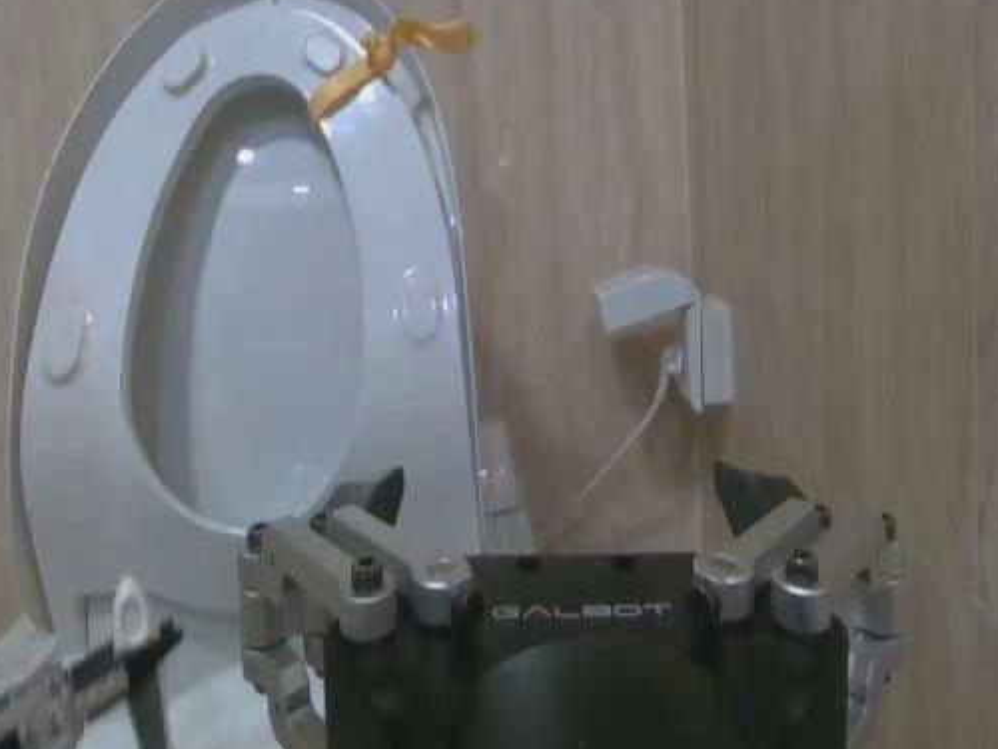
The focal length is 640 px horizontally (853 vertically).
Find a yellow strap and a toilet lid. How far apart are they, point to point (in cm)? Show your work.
Yellow strap: at (408, 32), depth ~ 56.9 cm
Toilet lid: at (244, 318), depth ~ 59.2 cm
Gap across the image ~ 24.7 cm
Depth gap = 59.2 - 56.9 = 2.3 cm
Straight-line distance = sqrt(gap across the image**2 + depth gap**2) = sqrt(24.7**2 + 2.3**2) = 24.8 cm
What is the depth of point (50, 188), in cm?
56.0
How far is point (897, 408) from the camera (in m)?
0.447
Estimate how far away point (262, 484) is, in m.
0.564
